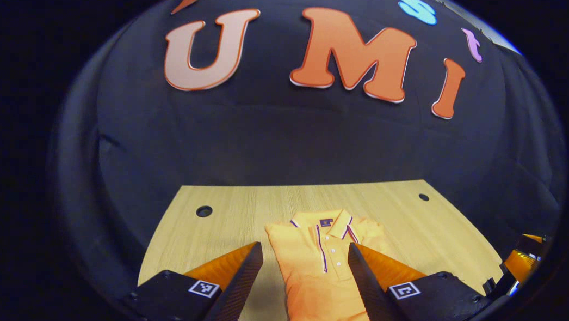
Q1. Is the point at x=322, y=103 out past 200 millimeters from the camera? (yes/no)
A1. Yes.

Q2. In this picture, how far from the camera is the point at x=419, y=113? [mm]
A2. Approx. 461 millimeters.

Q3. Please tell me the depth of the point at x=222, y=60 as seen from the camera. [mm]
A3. Approx. 393 millimeters.

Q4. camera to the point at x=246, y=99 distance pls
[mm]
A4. Approx. 461 millimeters.

